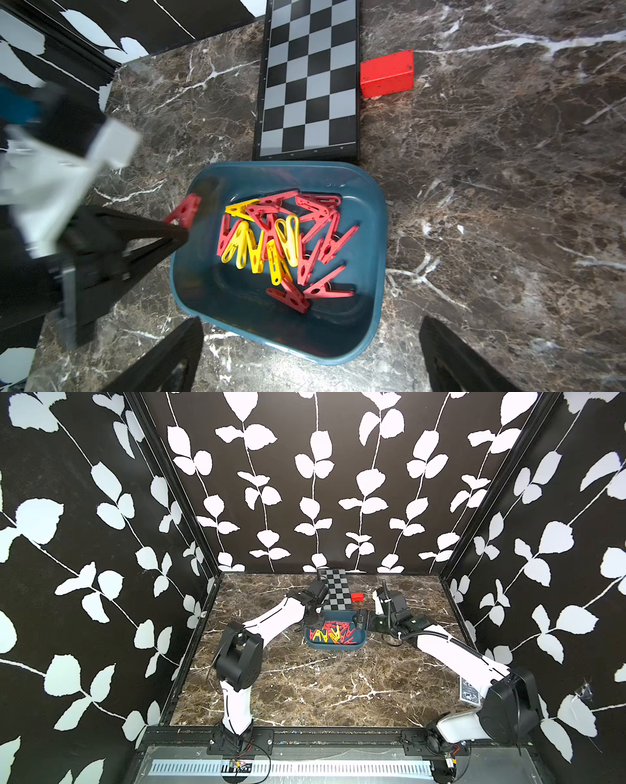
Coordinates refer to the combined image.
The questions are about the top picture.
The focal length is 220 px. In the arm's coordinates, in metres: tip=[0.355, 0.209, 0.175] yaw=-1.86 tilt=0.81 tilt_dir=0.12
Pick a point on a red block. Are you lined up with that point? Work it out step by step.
Red block: pixel (385, 72)
Spot straight below the gripper: (367, 291)
Gap right in the picture ~ 0.039 m
Gap up in the picture ~ 0.223 m
Picture right, in the arm's axes = (cos(yaw), sin(yaw)) = (cos(-1.86), sin(-1.86)) = (-0.285, -0.958)
Picture up, in the arm's axes = (-sin(yaw), cos(yaw)) = (0.958, -0.285)
Move = gap right * picture right + gap up * picture up = 0.039 * (-0.285, -0.958) + 0.223 * (0.958, -0.285) = (0.203, -0.101) m
Goal = tip + move = (0.355, 0.209) + (0.203, -0.101) = (0.558, 0.108) m
Length of the move = sqrt(0.203**2 + (-0.101)**2) = 0.227 m
Lined up (within 0.02 m)? 0.227 >= 0.02, so no
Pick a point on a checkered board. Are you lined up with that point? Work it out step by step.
Checkered board: pixel (309, 78)
Spot straight below the gripper: (367, 291)
Gap right in the picture ~ -0.057 m
Gap up in the picture ~ 0.247 m
Picture right, in the arm's axes = (cos(yaw), sin(yaw)) = (cos(-1.86), sin(-1.86)) = (-0.285, -0.958)
Picture up, in the arm's axes = (-sin(yaw), cos(yaw)) = (0.958, -0.285)
Move = gap right * picture right + gap up * picture up = -0.057 * (-0.285, -0.958) + 0.247 * (0.958, -0.285) = (0.253, -0.016) m
Goal = tip + move = (0.355, 0.209) + (0.253, -0.016) = (0.608, 0.193) m
Length of the move = sqrt(0.253**2 + (-0.016)**2) = 0.254 m
Lined up (within 0.02 m)? 0.254 >= 0.02, so no
